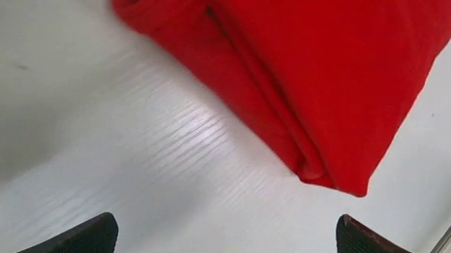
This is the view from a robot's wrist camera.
<question>how far ahead of the gripper tips is the bright red cotton t-shirt at pixel <336, 39> along its axis</question>
<answer>roughly 4.4 inches</answer>
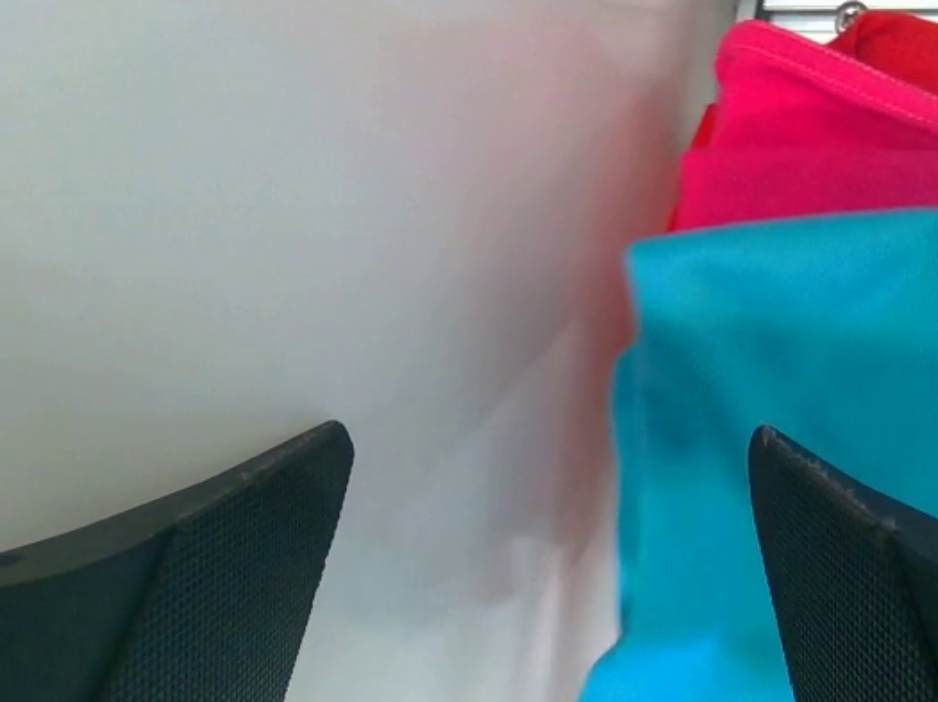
<question>how far ahead of the gripper tips is the crimson-pink shirt at pixel <840, 161> along its axis</question>
<answer>roughly 3.6 inches</answer>
